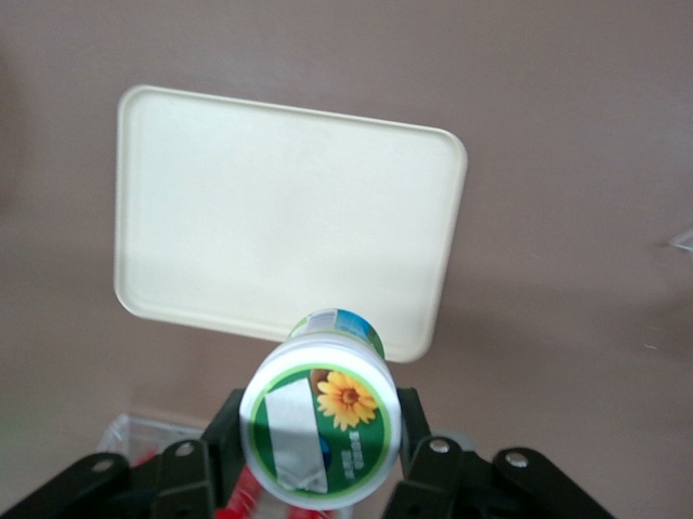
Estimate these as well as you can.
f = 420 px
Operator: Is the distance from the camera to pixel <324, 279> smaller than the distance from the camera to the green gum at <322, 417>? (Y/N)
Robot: N.
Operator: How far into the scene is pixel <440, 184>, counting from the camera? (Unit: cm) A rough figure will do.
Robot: 46 cm.
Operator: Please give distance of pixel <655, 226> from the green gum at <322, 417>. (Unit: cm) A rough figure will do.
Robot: 47 cm.
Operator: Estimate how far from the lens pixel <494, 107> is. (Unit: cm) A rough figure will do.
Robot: 44 cm.
